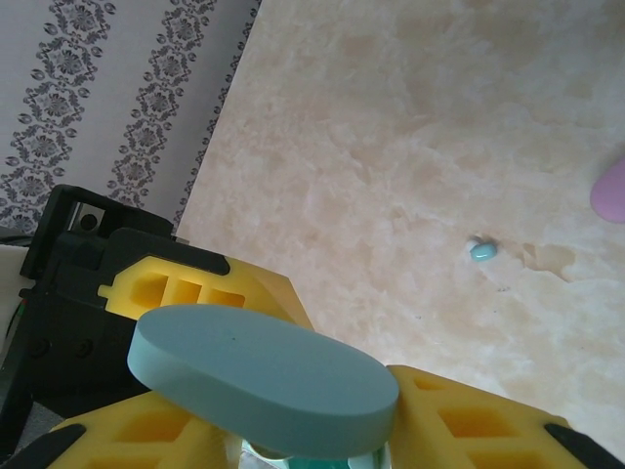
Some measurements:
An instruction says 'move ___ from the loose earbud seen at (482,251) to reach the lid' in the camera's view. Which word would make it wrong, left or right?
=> right
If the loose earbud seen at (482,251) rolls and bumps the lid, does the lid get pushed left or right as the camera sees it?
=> left
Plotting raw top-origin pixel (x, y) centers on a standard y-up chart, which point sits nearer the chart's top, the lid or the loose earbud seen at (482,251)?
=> the lid
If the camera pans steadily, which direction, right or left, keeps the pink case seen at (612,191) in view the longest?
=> right
